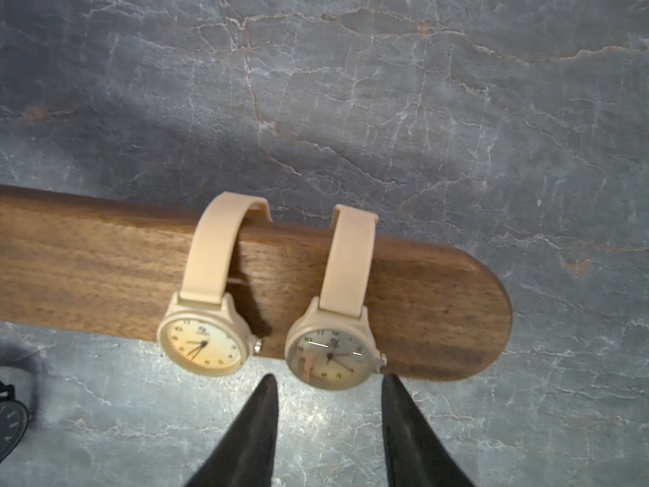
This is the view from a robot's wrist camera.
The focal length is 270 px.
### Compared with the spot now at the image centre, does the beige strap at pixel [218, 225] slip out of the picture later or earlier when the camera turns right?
earlier

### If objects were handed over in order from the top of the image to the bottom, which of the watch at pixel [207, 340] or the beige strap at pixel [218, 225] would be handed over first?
the beige strap

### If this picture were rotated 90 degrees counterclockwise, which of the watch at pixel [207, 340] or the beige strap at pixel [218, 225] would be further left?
the beige strap

